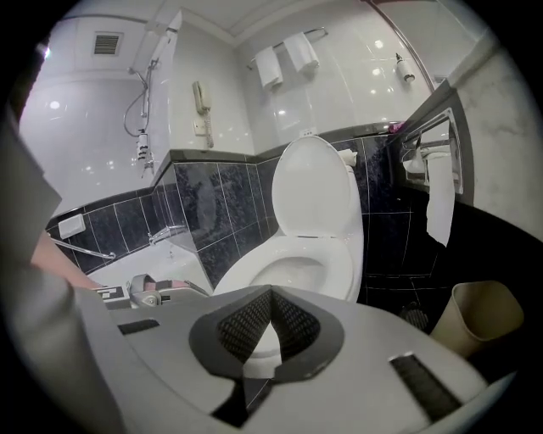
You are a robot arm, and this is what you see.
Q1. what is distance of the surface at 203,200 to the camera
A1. 559 mm

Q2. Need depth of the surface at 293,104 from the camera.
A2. 609 mm

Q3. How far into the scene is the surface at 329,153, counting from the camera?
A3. 449 mm

